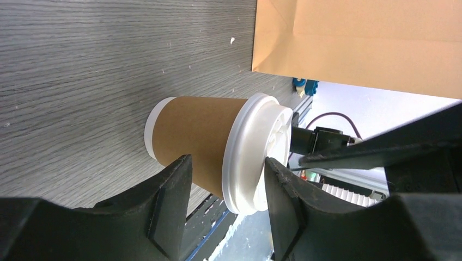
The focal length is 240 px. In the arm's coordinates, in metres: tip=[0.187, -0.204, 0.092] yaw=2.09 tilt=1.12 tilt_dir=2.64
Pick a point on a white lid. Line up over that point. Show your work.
White lid: at (259, 138)
Where the gripper would land: (222, 158)
Gap right in the picture ≈ 0.008 m
Gap up in the picture ≈ 0.016 m
Picture right, in the arm's axes = (cos(yaw), sin(yaw)) = (cos(2.09), sin(2.09)) = (-0.496, 0.868)
Picture up, in the arm's axes = (-sin(yaw), cos(yaw)) = (-0.868, -0.496)
Move = gap right · picture right + gap up · picture up = 0.008 · (-0.496, 0.868) + 0.016 · (-0.868, -0.496) = (-0.018, -0.001) m
Target = tip + move = (0.187, -0.204) + (-0.018, -0.001) = (0.169, -0.205) m
Length of the move = √((-0.018)² + (-0.001)²) = 0.018 m
Lined up already (within 0.02 m)? 0.018 < 0.02, so yes
